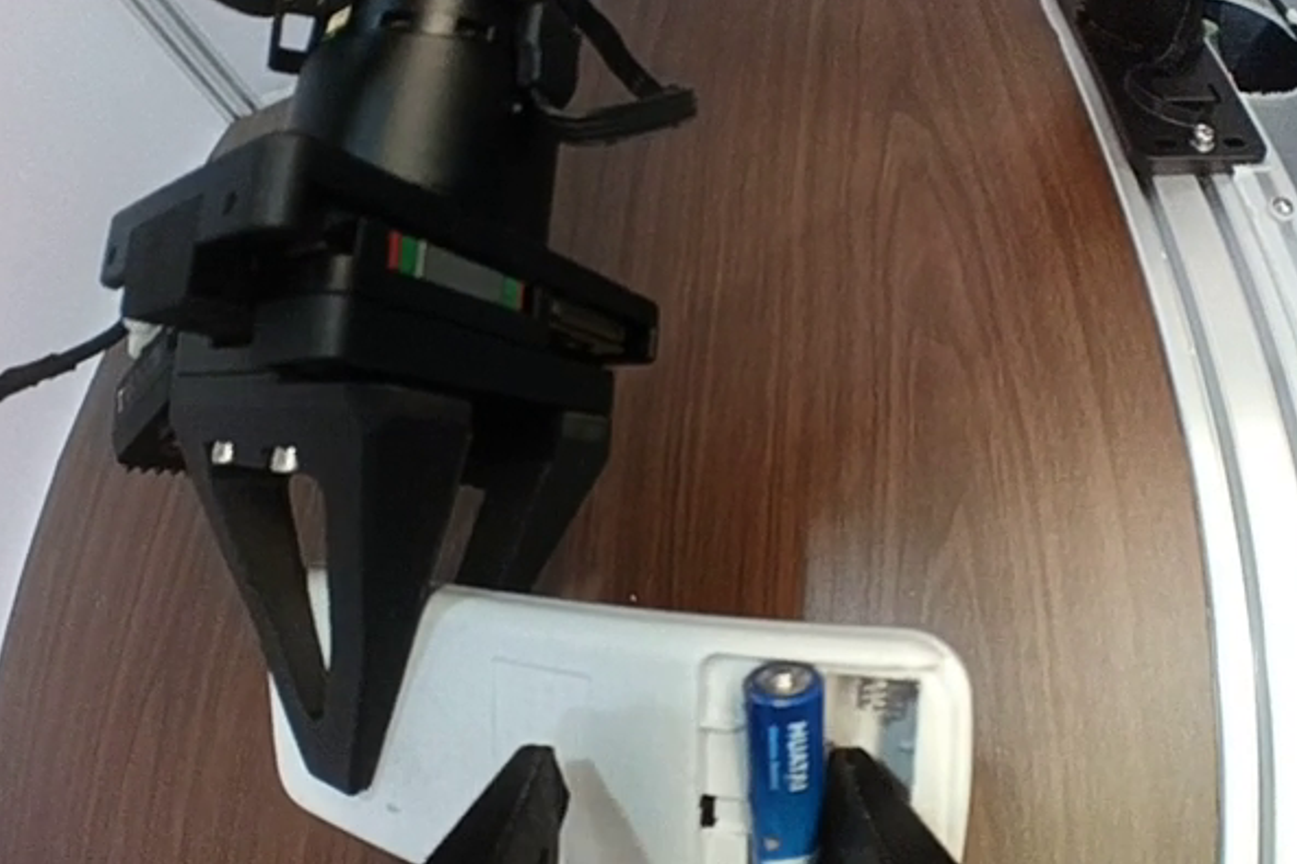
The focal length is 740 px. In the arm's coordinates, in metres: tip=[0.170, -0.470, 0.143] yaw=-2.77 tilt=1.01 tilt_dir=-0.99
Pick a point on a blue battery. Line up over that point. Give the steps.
Blue battery: pixel (784, 694)
Where the gripper would land: (691, 783)
Gap right in the image ≈ 0.016 m
Gap up in the image ≈ 0.010 m
Image right, in the arm's axes = (cos(yaw), sin(yaw)) = (cos(-2.77), sin(-2.77)) = (-0.932, -0.363)
Image up, in the arm's axes = (-sin(yaw), cos(yaw)) = (0.363, -0.932)
Move = gap right * image right + gap up * image up = 0.016 * (-0.932, -0.363) + 0.010 * (0.363, -0.932) = (-0.011, -0.015) m
New position = tip + move = (0.170, -0.470) + (-0.011, -0.015) = (0.159, -0.485) m
Distance to move = sqrt((-0.011)^2 + (-0.015)^2) = 0.019 m
Lined up before the move (within 0.02 m)? 0.019 < 0.02, so yes
